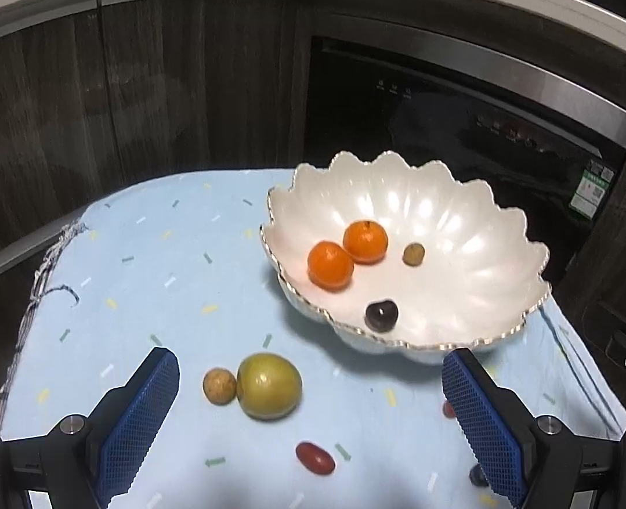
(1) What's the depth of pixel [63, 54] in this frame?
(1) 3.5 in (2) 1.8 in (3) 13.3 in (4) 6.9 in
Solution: 3
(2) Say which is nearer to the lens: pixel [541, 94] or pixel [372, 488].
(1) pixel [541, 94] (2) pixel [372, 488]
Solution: 2
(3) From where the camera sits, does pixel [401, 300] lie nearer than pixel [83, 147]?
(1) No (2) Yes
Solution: 2
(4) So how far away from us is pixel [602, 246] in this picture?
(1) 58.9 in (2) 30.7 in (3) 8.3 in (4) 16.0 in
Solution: 4
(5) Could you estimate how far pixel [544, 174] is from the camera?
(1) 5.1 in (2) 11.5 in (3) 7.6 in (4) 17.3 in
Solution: 4
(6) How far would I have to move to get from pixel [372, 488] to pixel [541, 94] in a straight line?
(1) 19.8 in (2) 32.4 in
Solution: 1
